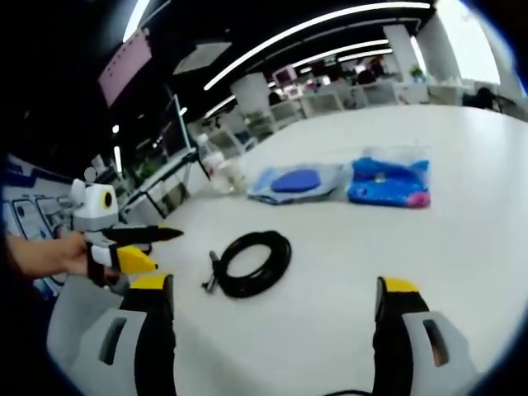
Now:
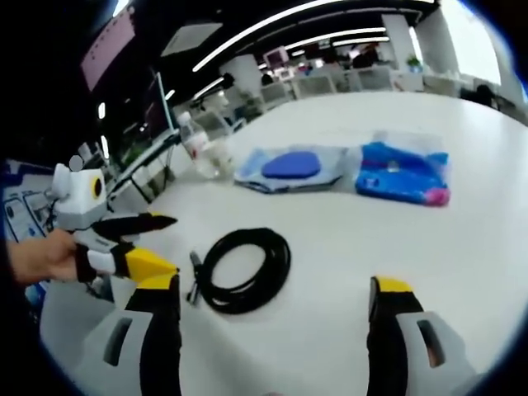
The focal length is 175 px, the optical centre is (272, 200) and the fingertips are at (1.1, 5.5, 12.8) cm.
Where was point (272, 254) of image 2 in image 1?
[276, 250]
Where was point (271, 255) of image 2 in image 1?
[275, 251]
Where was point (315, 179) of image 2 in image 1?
[315, 191]
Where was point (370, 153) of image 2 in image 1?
[359, 167]
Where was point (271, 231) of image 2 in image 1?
[277, 233]
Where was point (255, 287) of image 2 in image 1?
[262, 275]
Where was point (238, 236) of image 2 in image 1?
[250, 238]
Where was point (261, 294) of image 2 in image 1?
[267, 280]
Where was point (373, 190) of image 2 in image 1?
[362, 198]
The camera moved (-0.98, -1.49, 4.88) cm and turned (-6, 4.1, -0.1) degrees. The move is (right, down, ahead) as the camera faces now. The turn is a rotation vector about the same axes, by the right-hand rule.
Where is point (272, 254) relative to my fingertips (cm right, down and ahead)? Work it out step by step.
Same point in image 1: (276, 250)
Lens distortion: small
With the camera's turn undone = (276, 250) rotated by (6, -4.1, 0.1) degrees = (263, 231)
Shift in y = 231 − 254 = -23 px
Pixels from centre = 231 − 200 = 31 px
Depth = (focal length × move down − pixels from centre × move ahead) / shift = (175 × (-1.49) − 31 × 4.88) / (-23) = (-260.75 − 151.28) / (-23) = -412.03 / (-23) = 17.9 cm
Right of the camera = (x − centre x) × depth / focal length = (272 − 272) × 17.9 / 175 = 0.0 cm
Down from the camera = (y − centre y) × depth / focal length = (254 − 200) × 17.9 / 175 = 5.5 cm
From the fingertips = (right, down, depth) − fingertips = (0.0, 5.5, 17.9) − (1.1, 5.5, 12.8) = (-1.1, 0.0, 5.1) cm
Would closing now pinch that exact spot? no
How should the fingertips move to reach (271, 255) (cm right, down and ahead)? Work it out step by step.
Same point in image 1: (275, 251)
Lens distortion: small
With the camera's turn undone = (275, 251) rotated by (6, -4.1, 0.1) degrees = (262, 232)
Shift in y = 232 − 255 = -23 px
Pixels from centre = 232 − 200 = 32 px
Depth = (focal length × move down − pixels from centre × move ahead) / shift = (175 × (-1.49) − 32 × 4.88) / (-23) = (-260.75 − 156.16) / (-23) = -416.91 / (-23) = 18.1 cm
Right of the camera = (x − centre x) × depth / focal length = (271 − 272) × 18.1 / 175 = -0.1 cm
Down from the camera = (y − centre y) × depth / focal length = (255 − 200) × 18.1 / 175 = 5.7 cm
From the fingertips = (right, down, depth) − fingertips = (-0.1, 5.7, 18.1) − (1.1, 5.5, 12.8) = (-1.2, 0.2, 5.3) cm
Would closing now pinch that exact spot? no
